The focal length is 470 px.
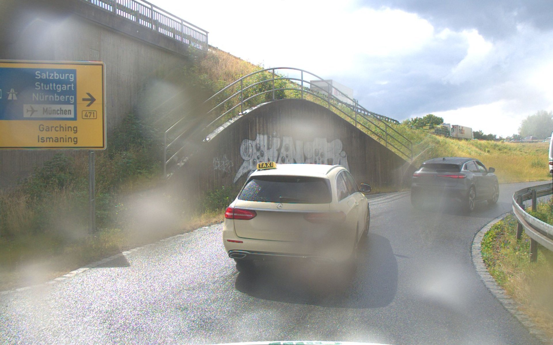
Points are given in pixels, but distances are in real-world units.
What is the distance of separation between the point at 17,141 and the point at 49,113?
85 cm

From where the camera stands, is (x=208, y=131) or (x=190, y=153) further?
(x=208, y=131)

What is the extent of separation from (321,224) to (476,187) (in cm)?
966

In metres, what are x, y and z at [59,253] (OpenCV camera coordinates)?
(-3.89, 1.40, 8.15)

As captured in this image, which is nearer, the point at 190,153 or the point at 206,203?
the point at 206,203

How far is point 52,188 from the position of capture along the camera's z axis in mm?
12765

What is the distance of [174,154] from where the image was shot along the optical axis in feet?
46.1

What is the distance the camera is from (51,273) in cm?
664

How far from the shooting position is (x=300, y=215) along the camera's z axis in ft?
19.2

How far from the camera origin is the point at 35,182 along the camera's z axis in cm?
1218

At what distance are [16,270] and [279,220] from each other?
13.3ft

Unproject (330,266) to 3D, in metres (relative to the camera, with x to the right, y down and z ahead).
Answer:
(0.61, 1.13, 5.68)

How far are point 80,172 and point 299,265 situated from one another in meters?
10.7

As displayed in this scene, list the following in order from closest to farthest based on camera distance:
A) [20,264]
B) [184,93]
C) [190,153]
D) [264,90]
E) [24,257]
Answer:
[20,264], [24,257], [190,153], [184,93], [264,90]

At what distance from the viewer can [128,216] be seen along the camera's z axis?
1182 cm

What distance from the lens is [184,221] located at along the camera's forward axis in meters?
11.0

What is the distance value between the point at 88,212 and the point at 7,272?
5.26m

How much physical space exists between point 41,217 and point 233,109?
26.2 feet

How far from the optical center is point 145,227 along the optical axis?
10.5m

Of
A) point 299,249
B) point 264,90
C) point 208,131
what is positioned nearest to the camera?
point 299,249

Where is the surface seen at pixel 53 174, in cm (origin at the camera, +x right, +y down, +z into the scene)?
(-657, 12, 1342)

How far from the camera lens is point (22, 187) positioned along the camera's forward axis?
522 inches

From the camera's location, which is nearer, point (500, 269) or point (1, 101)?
point (500, 269)
